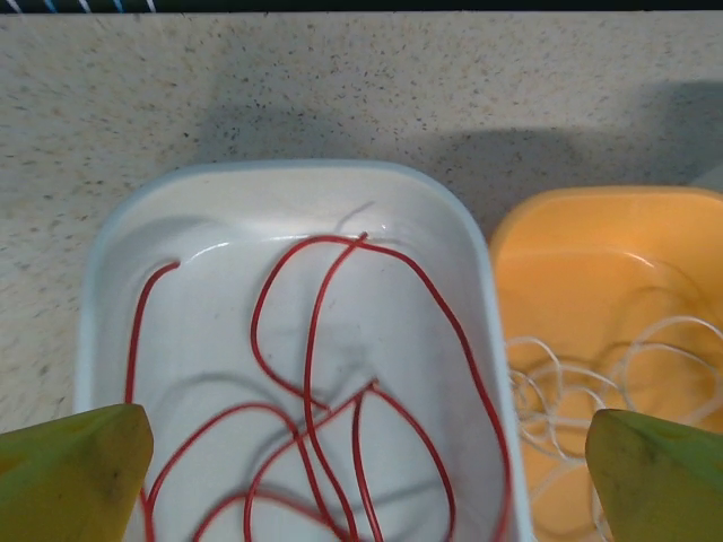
Q1. I want to know how far the orange tray @ 588,243 is from the camera. Reply in plain English.
A1. The orange tray @ 588,243 has a depth from the camera of 0.261 meters.

Q2. Estimate depth: the surface at 364,234. Reply in plain English.
A2. In camera coordinates, the surface at 364,234 has a depth of 0.243 meters.

Q3. Find the distance between the surface at 83,379 and the camera. Reply in plain English.
A3. From where the picture was taken, the surface at 83,379 is about 0.157 meters away.

Q4. Do you think the surface at 698,370 or the surface at 545,120 is closer to the camera? Reply in plain English.
A4. Comparing how far the surface at 698,370 and the surface at 545,120 are from the camera, the nearer is the surface at 698,370.

Q5. From where this photo was taken, how far away is the surface at 540,410? Reply in plain English.
A5. The estimated depth of the surface at 540,410 from the camera is 0.243 meters.

Q6. What's the depth to the surface at 7,157? Reply in plain English.
A6. Looking through the camera, the surface at 7,157 is about 0.232 meters away.

Q7. the depth at the surface at 94,51? Reply in plain English.
A7. Seen from the camera, the surface at 94,51 lies at a depth of 0.254 meters.

